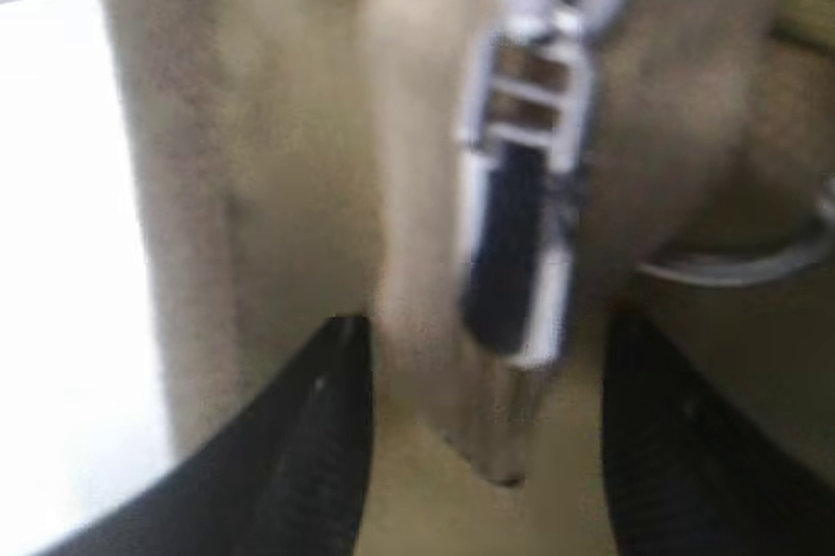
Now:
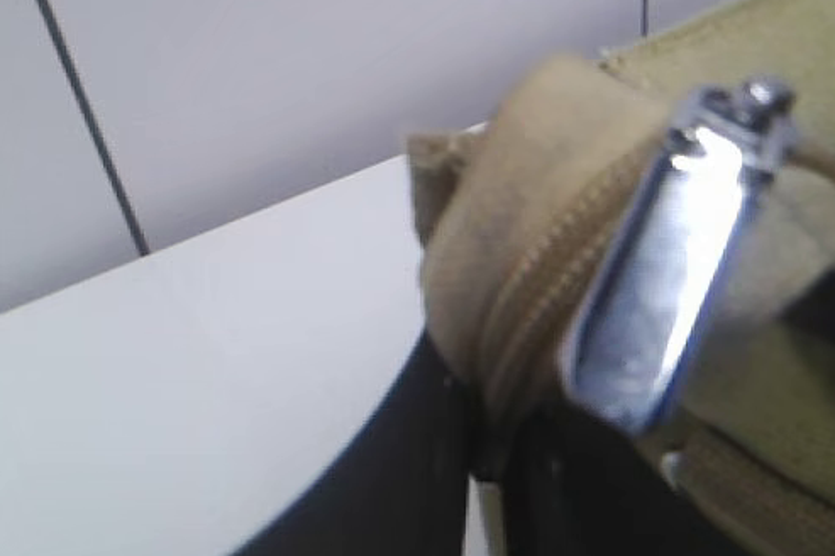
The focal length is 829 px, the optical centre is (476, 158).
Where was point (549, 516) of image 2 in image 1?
on the gripper
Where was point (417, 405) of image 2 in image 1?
on the gripper
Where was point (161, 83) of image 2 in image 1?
out of view
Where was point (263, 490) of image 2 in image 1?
out of view
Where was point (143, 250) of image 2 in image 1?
out of view
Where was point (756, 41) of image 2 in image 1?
out of view
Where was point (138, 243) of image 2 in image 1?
out of view
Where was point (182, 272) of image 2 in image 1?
out of view
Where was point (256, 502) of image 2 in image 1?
out of view
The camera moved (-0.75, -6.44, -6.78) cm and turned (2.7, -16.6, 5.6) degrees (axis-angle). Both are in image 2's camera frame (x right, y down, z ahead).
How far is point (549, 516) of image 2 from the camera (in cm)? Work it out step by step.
In image 1: it moves with the camera, so can't triangulate
Estimated depth ~ 7.0 cm
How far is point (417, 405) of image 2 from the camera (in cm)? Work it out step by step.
In image 1: it moves with the camera, so can't triangulate
Estimated depth ~ 9.0 cm
